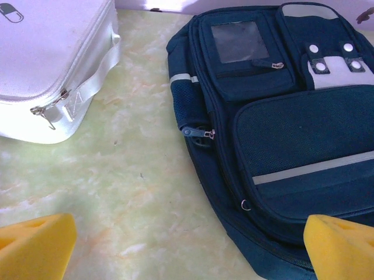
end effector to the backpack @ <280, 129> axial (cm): 19.2
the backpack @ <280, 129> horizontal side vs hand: right
